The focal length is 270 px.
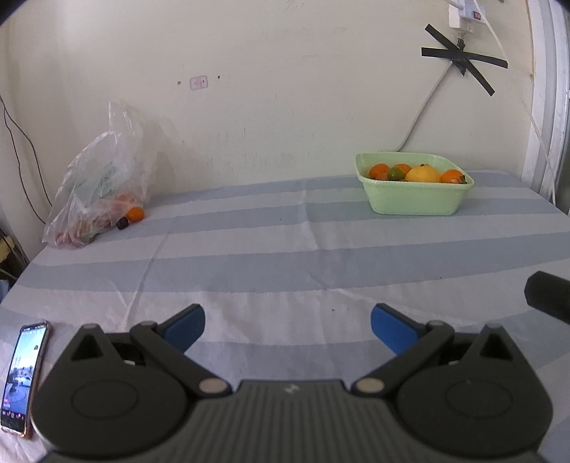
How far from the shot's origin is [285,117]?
440 mm

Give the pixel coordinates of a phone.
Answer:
(23,377)

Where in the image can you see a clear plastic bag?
(96, 185)

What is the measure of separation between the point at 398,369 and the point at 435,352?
0.057 feet

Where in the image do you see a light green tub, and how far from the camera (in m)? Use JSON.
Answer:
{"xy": [413, 199], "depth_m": 0.321}

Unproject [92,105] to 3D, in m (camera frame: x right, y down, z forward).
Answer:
(-0.426, -0.296, 0.383)

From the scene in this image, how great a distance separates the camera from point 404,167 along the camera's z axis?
0.404 metres

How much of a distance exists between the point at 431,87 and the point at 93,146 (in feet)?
2.119

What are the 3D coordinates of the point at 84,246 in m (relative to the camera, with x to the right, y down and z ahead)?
(-0.380, 0.004, 0.373)

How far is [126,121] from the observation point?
0.406m

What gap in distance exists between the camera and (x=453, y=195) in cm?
30.3

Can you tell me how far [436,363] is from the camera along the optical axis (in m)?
0.073

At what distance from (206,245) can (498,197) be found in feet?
1.587

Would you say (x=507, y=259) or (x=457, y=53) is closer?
(x=507, y=259)

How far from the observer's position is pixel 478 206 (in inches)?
13.42

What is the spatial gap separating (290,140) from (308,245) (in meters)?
0.252

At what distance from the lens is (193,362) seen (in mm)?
69

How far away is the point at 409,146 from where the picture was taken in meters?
0.464

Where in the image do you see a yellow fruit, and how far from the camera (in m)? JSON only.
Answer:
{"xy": [422, 174], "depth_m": 0.325}

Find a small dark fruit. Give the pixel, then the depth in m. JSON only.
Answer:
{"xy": [122, 223], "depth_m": 0.408}

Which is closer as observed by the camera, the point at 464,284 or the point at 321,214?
the point at 464,284

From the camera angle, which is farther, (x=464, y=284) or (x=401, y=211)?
(x=401, y=211)
